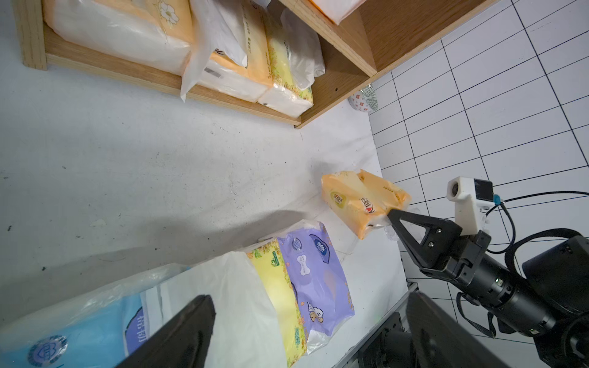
Is the pale orange tissue pack seen at column 360, row 196 on the gripper's right or left side?
1) left
2) right
Answer: 2
How far should the end effector advance along its axis to be level with the pale orange tissue pack seen at column 360, row 196?
1) 0.44 m
2) 0.20 m
Answer: 2
